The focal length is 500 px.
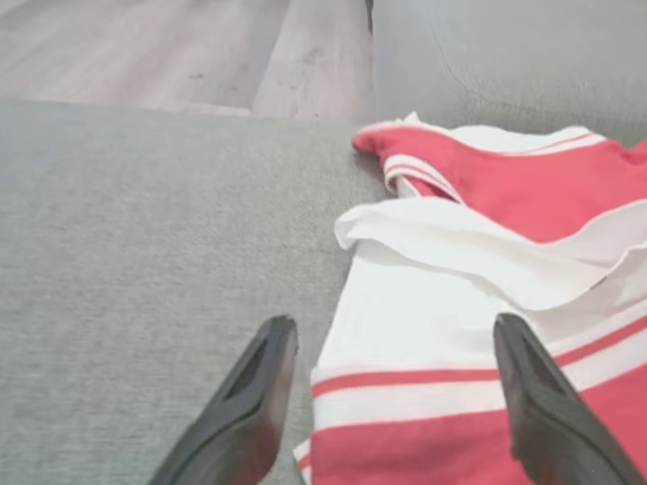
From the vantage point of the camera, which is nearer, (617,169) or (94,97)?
(617,169)

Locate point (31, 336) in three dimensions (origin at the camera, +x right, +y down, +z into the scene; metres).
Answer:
(-0.092, 0.030, 0.167)

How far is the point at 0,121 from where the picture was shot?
0.30 m

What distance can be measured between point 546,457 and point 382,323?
8.5 centimetres

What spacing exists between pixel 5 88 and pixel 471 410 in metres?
1.28

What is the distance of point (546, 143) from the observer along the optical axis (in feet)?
0.96

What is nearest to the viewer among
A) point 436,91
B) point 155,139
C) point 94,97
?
point 155,139

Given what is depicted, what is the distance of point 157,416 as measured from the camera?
14.4 centimetres

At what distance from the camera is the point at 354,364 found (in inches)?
5.51

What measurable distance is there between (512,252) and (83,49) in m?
1.42

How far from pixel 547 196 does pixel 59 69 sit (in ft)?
4.18

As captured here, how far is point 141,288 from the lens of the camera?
0.18 m

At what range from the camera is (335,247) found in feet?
0.68

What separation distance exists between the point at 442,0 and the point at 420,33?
81mm

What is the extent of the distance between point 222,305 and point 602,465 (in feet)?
0.45

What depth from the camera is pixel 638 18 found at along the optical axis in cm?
63.2

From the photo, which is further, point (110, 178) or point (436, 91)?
point (436, 91)

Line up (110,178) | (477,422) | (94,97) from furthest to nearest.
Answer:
(94,97)
(110,178)
(477,422)

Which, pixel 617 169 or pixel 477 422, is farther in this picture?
pixel 617 169

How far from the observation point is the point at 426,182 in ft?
0.69

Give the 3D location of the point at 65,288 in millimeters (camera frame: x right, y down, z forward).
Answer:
(-89, 16, 185)

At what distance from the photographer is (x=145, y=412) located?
0.475 ft

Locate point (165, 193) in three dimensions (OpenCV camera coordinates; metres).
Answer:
(-0.070, -0.021, 0.237)
